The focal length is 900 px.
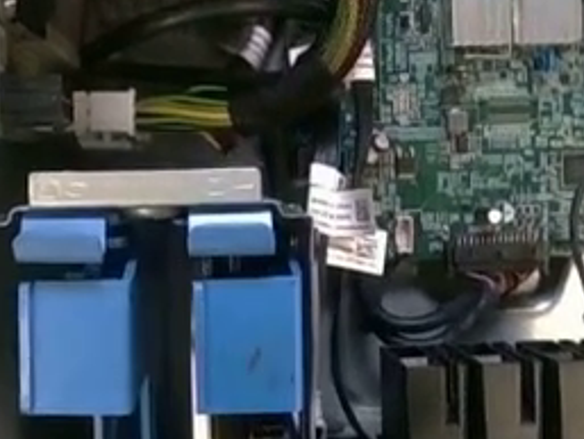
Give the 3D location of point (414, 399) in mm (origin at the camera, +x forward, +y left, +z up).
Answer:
(242, -32, -48)

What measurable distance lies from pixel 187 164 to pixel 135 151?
0.84 inches

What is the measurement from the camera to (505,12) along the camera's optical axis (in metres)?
0.306

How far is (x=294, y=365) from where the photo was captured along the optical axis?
0.176 metres

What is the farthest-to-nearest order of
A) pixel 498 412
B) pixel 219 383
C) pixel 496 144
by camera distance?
1. pixel 496 144
2. pixel 498 412
3. pixel 219 383

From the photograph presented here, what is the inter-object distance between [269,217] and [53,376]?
52 mm

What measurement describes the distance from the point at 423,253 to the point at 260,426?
14.7cm

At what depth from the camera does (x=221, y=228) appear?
169mm

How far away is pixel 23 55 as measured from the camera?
0.660 feet

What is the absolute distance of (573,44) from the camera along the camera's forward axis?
0.316m

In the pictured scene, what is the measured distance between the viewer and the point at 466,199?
31.6 cm

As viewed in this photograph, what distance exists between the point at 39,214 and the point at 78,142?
2.20 inches

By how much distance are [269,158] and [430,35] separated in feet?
0.259

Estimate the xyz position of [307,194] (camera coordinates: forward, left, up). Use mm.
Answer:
(254, -4, 7)

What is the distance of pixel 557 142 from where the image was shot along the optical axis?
31.7 centimetres

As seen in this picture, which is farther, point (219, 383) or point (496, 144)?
point (496, 144)

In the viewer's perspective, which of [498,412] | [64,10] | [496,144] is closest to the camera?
[64,10]

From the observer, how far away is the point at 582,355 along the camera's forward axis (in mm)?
252

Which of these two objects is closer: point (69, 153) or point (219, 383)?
point (219, 383)

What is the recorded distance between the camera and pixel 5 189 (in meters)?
0.186

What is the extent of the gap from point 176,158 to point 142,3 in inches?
1.80

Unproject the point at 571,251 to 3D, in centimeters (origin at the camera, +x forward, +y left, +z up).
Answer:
(31.9, -9.7, -1.1)
